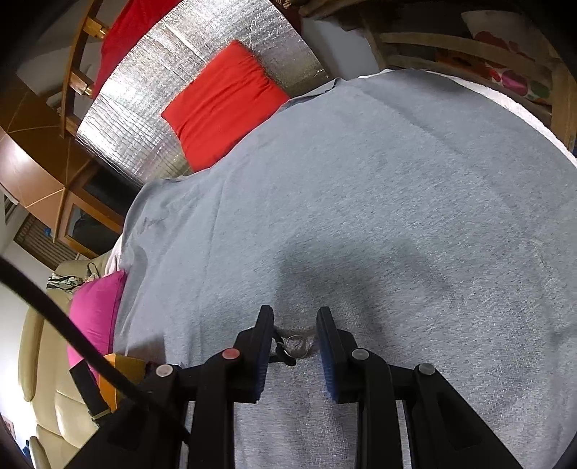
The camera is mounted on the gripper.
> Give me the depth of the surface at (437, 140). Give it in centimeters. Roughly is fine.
~18 centimeters.
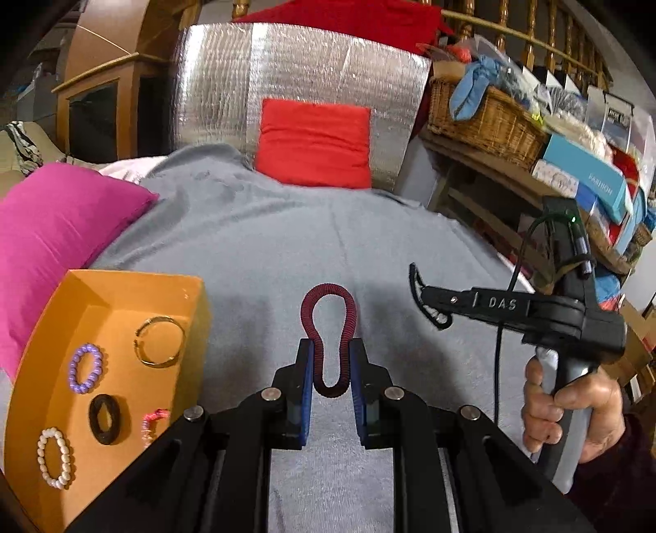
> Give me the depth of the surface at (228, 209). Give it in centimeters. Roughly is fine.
~47 centimeters.
